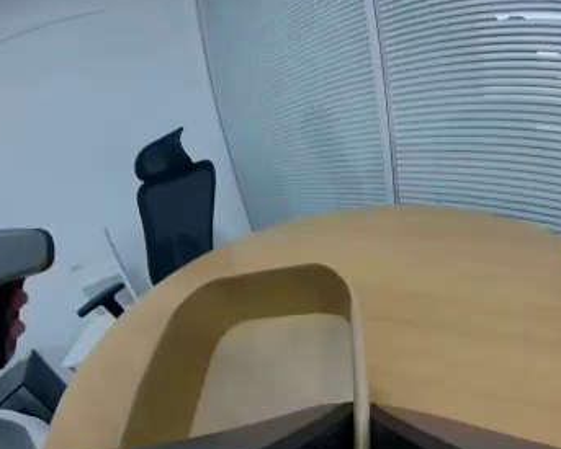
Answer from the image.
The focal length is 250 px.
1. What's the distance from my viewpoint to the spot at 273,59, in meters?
0.974
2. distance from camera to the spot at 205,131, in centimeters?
142.7
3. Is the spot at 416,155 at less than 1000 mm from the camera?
Yes.
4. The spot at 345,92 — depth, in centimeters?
77.6
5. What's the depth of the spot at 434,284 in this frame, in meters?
0.278
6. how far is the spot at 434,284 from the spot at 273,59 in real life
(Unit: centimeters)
104.8
